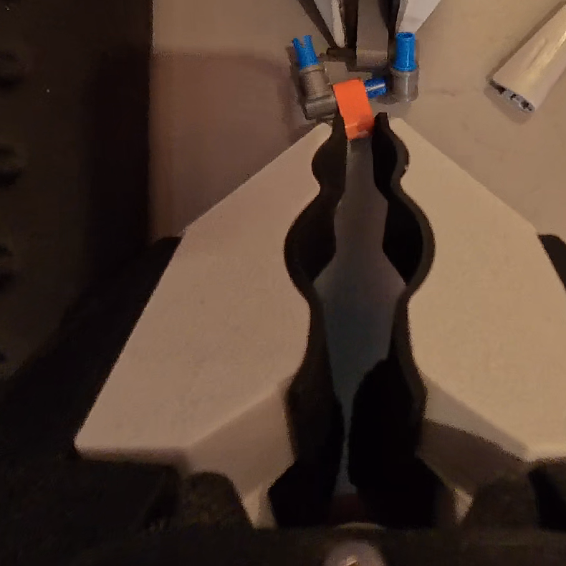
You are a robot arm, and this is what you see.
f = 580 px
depth to point (560, 388)	70 mm
point (497, 234) range from camera	91 mm
depth to point (226, 469)	72 mm
point (441, 278) depth estimate	85 mm
point (8, 416) distance to camera	75 mm
